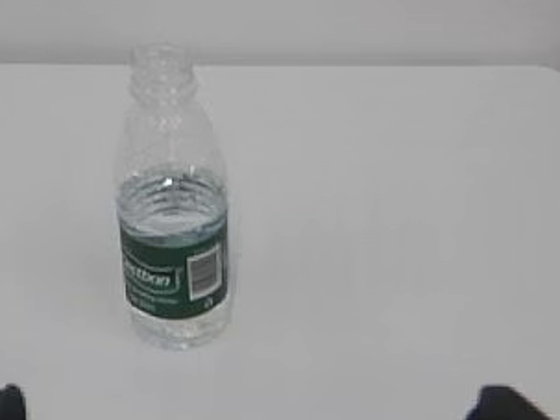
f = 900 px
The bottle measures 5.6cm across.
Relative to the camera, the bottle sits at a depth of 46.3cm.
